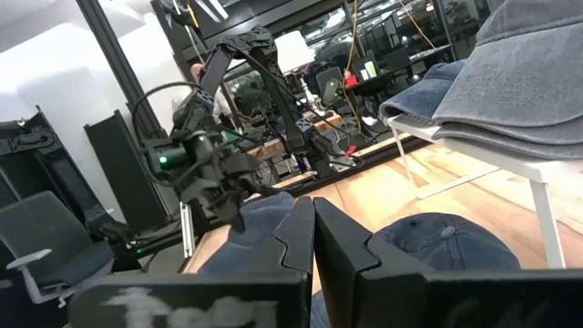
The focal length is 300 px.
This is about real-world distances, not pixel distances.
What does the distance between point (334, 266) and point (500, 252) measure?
294 millimetres

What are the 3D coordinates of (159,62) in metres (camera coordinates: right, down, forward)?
(-1.300, -1.024, 2.999)

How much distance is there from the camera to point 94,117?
9.897ft

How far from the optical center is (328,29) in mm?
3529

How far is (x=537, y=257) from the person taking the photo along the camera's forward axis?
0.334 meters

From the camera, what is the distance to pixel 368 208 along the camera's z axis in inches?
23.35

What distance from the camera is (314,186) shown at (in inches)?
31.80

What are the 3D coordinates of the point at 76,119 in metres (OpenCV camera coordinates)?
(-2.136, -0.443, 2.971)

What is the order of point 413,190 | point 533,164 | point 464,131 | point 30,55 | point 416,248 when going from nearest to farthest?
point 533,164 → point 464,131 → point 416,248 → point 413,190 → point 30,55

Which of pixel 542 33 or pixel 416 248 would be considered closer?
pixel 542 33

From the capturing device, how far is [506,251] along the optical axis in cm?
29.1

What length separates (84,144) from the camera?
301.3 cm

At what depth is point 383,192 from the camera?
627 mm

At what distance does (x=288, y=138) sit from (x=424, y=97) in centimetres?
42.8

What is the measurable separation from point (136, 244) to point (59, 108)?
285.0cm

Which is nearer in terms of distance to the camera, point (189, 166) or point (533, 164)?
point (533, 164)

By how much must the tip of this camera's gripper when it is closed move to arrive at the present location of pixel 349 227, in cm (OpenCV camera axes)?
(0.6, -0.2, -2.9)

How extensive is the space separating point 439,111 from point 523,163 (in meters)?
0.083

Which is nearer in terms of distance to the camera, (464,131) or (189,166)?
(464,131)

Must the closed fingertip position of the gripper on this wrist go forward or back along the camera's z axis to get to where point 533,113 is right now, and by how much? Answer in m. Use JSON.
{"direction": "forward", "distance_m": 0.095}

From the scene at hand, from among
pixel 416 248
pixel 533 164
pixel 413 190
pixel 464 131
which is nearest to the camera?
pixel 533 164

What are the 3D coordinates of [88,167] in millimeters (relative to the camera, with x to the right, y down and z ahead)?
(-2055, 34, 3043)

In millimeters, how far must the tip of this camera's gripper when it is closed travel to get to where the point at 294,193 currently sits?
723

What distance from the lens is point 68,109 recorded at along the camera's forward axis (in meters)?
2.941

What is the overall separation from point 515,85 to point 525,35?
46 millimetres

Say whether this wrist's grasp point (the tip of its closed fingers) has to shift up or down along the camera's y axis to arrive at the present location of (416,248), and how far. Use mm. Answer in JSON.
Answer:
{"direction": "down", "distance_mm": 85}

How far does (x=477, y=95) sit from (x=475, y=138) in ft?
0.114
